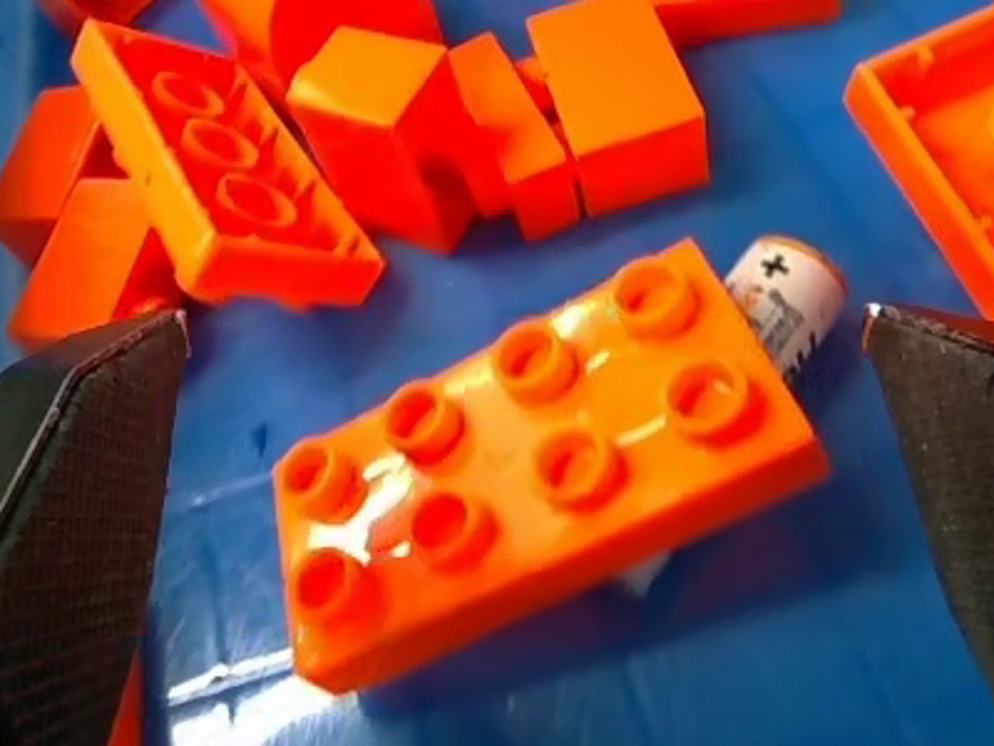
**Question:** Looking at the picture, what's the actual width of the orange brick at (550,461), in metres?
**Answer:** 0.031 metres

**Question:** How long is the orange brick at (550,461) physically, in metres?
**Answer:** 0.060 metres

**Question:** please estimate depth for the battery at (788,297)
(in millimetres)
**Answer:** 119 millimetres

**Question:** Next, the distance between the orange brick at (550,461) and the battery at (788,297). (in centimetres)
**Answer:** 3.6 centimetres

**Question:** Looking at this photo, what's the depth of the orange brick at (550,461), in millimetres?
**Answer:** 112 millimetres

